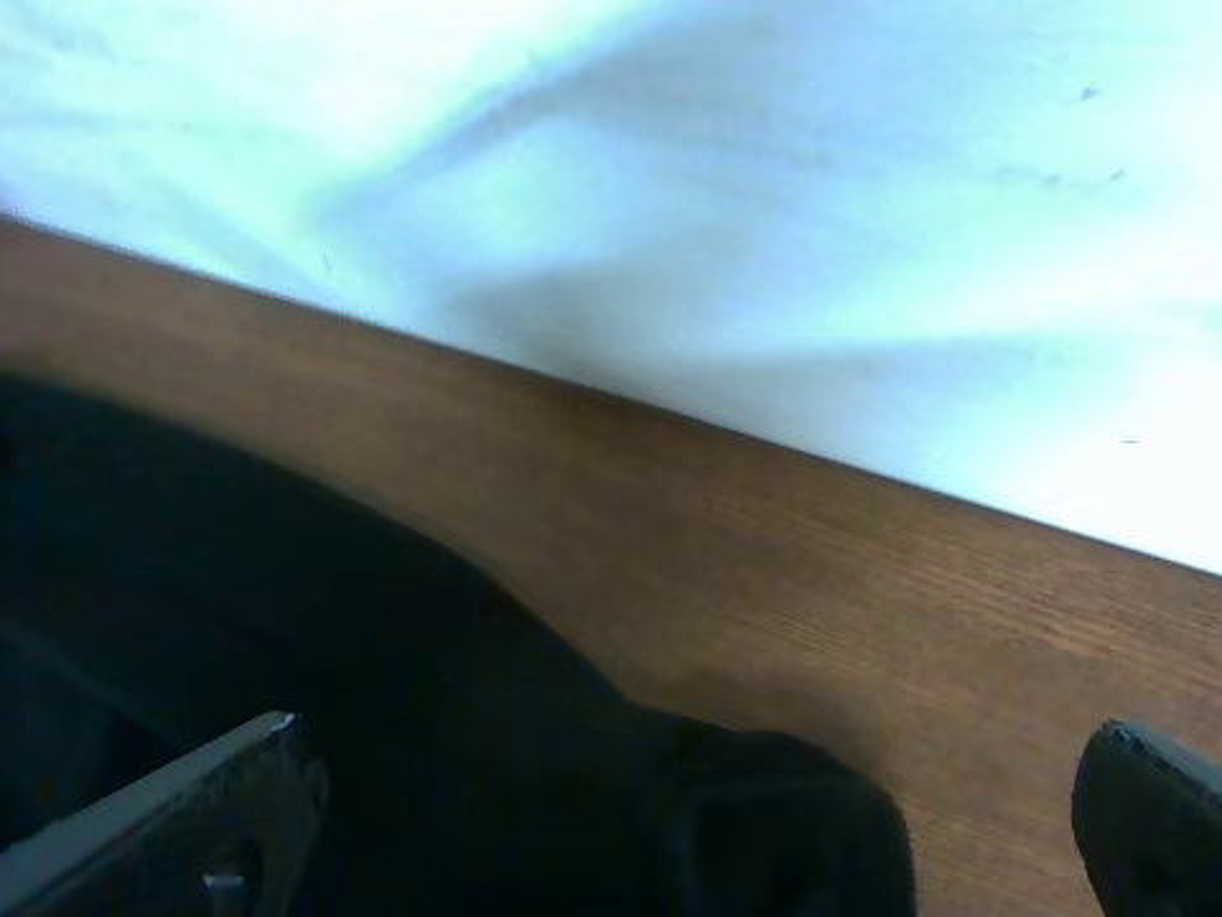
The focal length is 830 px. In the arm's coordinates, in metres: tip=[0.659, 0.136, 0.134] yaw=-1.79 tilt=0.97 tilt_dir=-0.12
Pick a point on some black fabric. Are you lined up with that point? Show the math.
Black fabric: pixel (146, 594)
Spot straight below the gripper: (771, 857)
Offset right in the picture ≈ -0.208 m
Offset up in the picture ≈ 0.081 m
Picture right, in the arm's axes = (cos(yaw), sin(yaw)) = (cos(-1.79), sin(-1.79)) = (-0.217, -0.976)
Picture up, in the arm's axes = (-sin(yaw), cos(yaw)) = (0.976, -0.217)
Move = offset right · picture right + offset up · picture up = -0.208 · (-0.217, -0.976) + 0.081 · (0.976, -0.217) = (0.124, 0.185) m
Target = tip + move = (0.659, 0.136) + (0.124, 0.185) = (0.783, 0.321) m
Distance to move = √(0.124² + 0.185²) = 0.223 m
Lined up (within 0.02 m)? 0.223 ≥ 0.02, so no
